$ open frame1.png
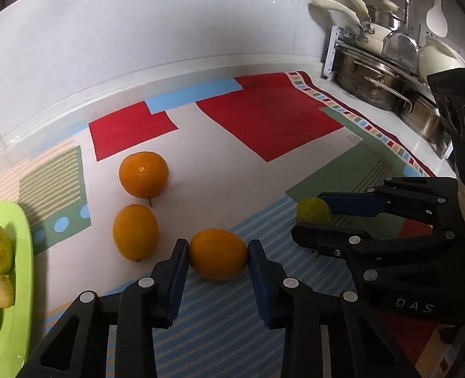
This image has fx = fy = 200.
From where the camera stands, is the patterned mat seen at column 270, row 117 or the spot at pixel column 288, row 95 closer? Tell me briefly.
The patterned mat seen at column 270, row 117 is closer.
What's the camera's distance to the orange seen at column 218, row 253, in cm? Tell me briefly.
About 10.4 centimeters.
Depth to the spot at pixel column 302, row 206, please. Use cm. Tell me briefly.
About 13.7 centimeters from the camera.
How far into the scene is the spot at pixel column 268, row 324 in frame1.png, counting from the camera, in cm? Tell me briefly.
About 6.5 centimeters.
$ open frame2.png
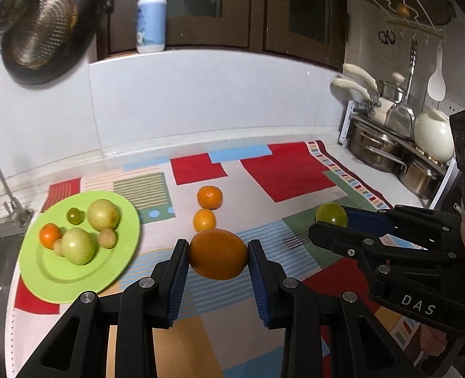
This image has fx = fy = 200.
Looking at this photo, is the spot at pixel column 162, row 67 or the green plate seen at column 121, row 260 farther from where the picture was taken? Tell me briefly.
The farther one is the spot at pixel column 162, row 67.
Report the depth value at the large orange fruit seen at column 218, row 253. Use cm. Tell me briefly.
The camera is 10.4 centimeters from the large orange fruit seen at column 218, row 253.
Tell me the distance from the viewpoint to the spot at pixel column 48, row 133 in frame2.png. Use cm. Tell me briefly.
Roughly 27.6 centimeters from the viewpoint.
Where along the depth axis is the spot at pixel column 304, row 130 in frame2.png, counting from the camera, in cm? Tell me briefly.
55.5 centimeters.
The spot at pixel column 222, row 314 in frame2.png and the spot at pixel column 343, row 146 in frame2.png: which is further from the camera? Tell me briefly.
The spot at pixel column 343, row 146 in frame2.png is further.
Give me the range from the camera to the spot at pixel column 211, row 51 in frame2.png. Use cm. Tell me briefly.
The spot at pixel column 211, row 51 in frame2.png sits about 34.2 centimeters away.
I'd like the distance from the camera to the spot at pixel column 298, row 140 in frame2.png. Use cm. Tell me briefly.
Approximately 54.6 centimeters.
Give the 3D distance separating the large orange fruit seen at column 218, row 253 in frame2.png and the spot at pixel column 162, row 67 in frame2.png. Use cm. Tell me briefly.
Estimated: 36.8 centimeters.
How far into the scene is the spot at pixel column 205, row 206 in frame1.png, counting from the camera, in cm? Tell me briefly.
About 15.7 centimeters.
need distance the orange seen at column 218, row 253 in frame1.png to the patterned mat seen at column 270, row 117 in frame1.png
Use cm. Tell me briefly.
approx 20.8 centimeters
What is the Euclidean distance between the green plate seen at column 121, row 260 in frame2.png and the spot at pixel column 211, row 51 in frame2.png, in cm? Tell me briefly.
Estimated: 40.1 centimeters.
